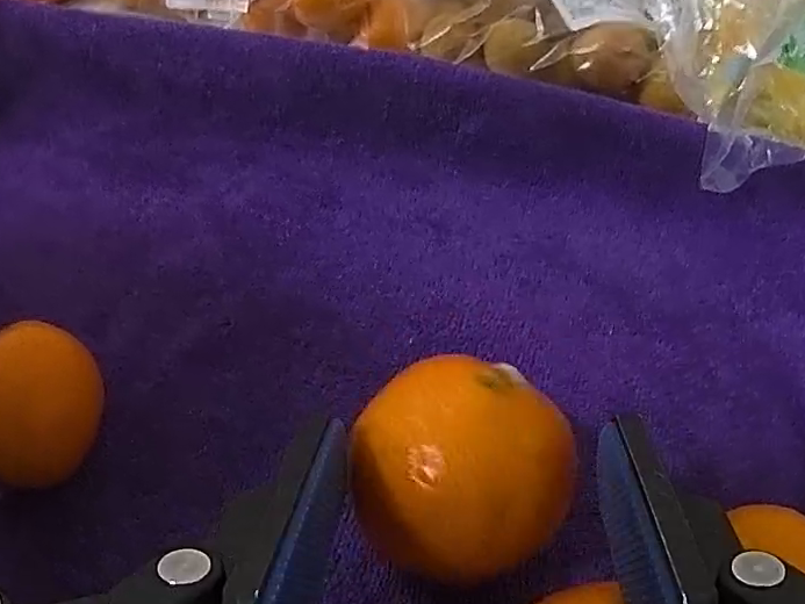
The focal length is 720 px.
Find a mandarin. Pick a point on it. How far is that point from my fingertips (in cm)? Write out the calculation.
Where the fingertips would meet: at (481, 448), depth ~ 12.9 cm
Mandarin: at (461, 462), depth ~ 11.3 cm
Forward = object depth - fingertip depth = 11.3 - 12.9 = -1.6 cm
Right of the fingertips ~ -0.3 cm
Down from the fingertips ~ -0.2 cm
Total distance = sqrt(forward**2 + right**2 + down**2) = sqrt((-1.6)**2 + (-0.3)**2 + (-0.2)**2) = 1.6 cm
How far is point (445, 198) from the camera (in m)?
0.220
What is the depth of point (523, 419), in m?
0.121
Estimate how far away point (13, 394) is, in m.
0.120
